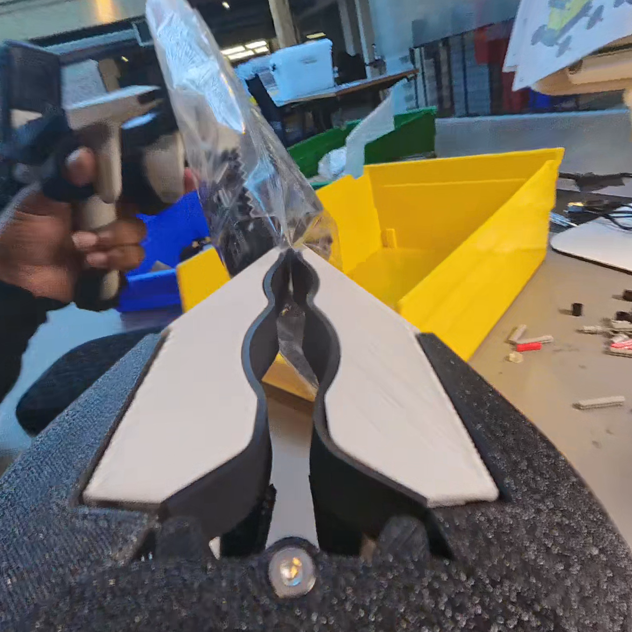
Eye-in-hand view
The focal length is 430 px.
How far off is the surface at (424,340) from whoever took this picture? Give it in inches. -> 3.8 inches.
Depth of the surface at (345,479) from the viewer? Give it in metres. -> 0.072 metres.
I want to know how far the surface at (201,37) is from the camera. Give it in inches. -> 6.2 inches.
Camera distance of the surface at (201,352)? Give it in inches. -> 3.5 inches.
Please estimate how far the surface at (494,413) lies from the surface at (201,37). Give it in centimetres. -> 16.3 centimetres.
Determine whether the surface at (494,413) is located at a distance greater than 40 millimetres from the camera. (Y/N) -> Y.
